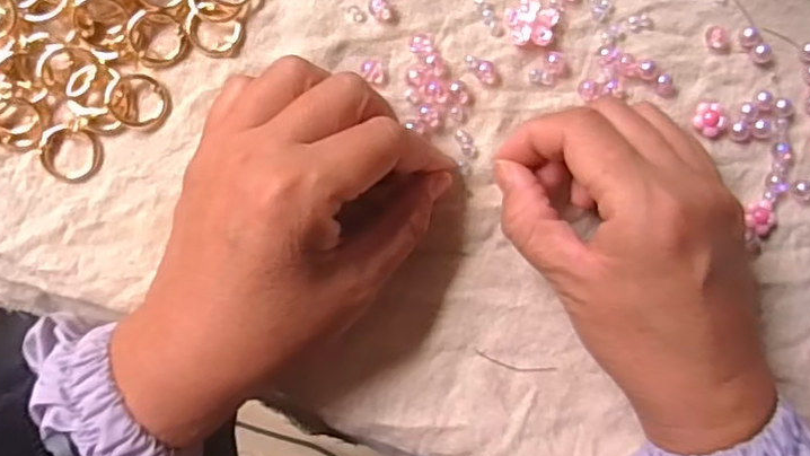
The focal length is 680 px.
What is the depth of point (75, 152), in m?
0.28
